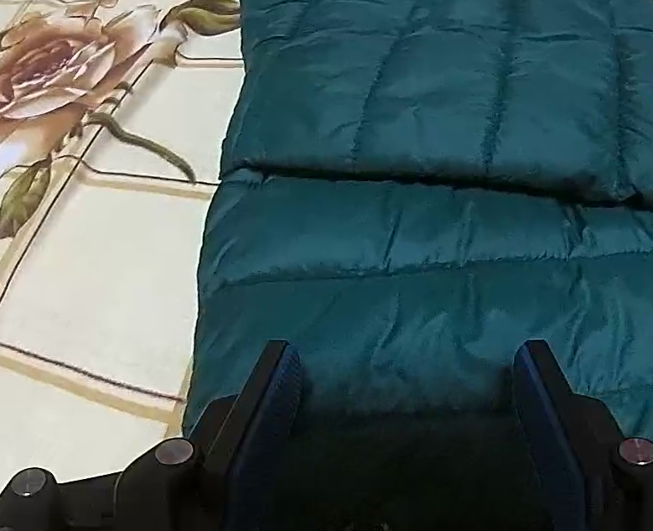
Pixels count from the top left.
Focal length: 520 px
What is the direct line distance between point (x=166, y=365) and point (x=368, y=309)? Report lengths in millimetres. roughly 77mm
100mm — is point (x=328, y=342) closer than that to the camera? no
How far is point (x=519, y=484) to point (x=126, y=278)? Report lengths in millimetres. roughly 160mm
How far does the camera sit from point (x=368, y=309)? Report lengths in millimetres. roughly 153mm
Where along the depth axis is point (x=166, y=365), counting from the camera? Report lengths in millimetres. roughly 176mm
dist point (x=328, y=342) to point (x=526, y=150)? Report lengths in millimetres. roughly 91mm
Check whether point (x=126, y=278) lies at a greater depth than point (x=608, y=257). yes
